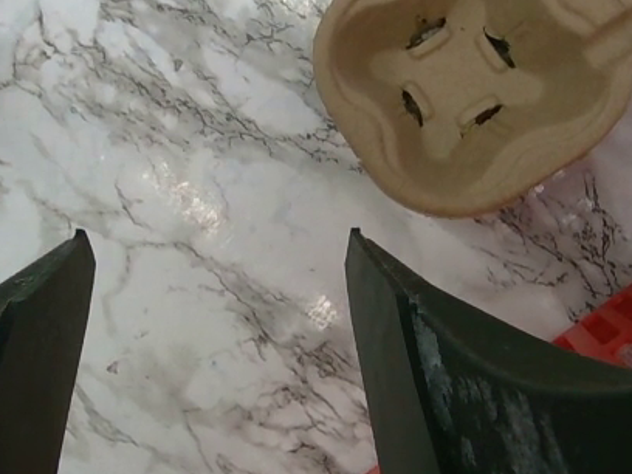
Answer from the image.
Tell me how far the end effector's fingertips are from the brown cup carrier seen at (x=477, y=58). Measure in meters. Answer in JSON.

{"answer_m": 0.176}

